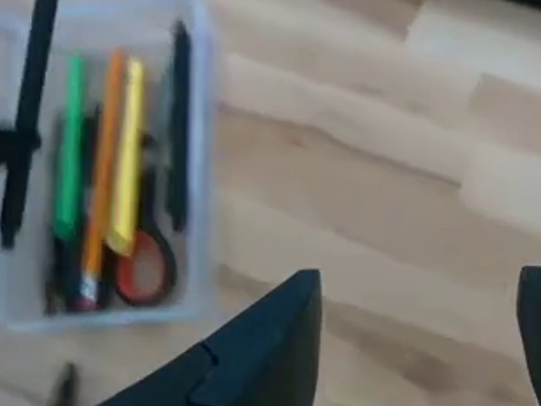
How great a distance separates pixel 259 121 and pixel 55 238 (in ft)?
0.485

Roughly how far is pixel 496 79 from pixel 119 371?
0.292m

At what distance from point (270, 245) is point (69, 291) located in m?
0.124

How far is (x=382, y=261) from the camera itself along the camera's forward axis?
33.3 centimetres

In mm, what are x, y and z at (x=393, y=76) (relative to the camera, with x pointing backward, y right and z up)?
(-361, 79, 82)

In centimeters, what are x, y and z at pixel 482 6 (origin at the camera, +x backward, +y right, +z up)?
(-35.6, 13.8, 13.0)

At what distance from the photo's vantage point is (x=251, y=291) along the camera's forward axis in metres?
0.351

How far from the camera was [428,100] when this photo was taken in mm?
350

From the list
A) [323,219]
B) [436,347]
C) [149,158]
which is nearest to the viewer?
[436,347]

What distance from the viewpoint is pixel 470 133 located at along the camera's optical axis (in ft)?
1.105

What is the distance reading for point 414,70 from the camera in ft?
1.175

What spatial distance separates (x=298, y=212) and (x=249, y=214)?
0.031m

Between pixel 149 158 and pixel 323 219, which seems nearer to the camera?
pixel 323 219

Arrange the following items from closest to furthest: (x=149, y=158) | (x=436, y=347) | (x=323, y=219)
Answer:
(x=436, y=347) → (x=323, y=219) → (x=149, y=158)

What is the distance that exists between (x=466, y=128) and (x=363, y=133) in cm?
6.5

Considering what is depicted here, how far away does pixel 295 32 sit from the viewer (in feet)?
1.280

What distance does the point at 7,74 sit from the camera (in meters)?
0.448

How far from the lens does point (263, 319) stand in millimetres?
82

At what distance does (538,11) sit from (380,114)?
0.123m

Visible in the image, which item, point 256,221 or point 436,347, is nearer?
point 436,347

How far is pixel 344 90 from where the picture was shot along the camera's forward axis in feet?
1.209

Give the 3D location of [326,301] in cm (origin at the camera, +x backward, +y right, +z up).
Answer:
(-33.6, 3.4, -5.8)

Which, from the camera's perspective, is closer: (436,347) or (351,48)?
(436,347)
